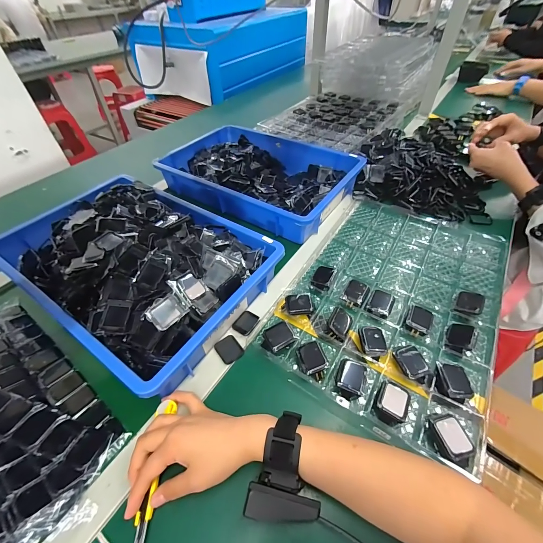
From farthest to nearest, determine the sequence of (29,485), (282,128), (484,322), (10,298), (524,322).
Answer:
(282,128), (524,322), (10,298), (484,322), (29,485)

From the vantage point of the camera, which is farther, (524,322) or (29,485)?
(524,322)

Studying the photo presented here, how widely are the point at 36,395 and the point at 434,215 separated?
2.478ft

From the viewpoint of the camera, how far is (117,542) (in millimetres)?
269

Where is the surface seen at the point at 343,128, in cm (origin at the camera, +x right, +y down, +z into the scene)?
(21.3, -42.3, 81.3)

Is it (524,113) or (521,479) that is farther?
(524,113)

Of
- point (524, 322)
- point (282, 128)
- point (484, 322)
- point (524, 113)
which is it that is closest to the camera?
point (484, 322)

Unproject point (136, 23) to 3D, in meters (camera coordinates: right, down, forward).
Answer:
(-0.645, -1.187, 1.312)

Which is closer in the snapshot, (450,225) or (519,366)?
(450,225)

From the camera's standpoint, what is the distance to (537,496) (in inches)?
20.84

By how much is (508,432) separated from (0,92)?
1706 mm

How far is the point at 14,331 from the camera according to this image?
17.04 inches

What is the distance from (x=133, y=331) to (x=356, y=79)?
3.692 ft

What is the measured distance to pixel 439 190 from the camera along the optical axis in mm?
624

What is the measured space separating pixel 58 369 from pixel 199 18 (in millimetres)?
1678

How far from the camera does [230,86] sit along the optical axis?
1325mm

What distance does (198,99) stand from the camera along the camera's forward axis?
1.390 m

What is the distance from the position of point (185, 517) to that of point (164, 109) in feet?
5.886

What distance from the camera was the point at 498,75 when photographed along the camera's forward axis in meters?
1.385

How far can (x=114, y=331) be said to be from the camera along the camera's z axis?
0.343 meters

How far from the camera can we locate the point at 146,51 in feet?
4.621

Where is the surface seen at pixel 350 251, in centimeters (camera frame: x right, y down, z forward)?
(15.4, -4.0, 53.3)

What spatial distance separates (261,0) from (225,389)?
6.807ft
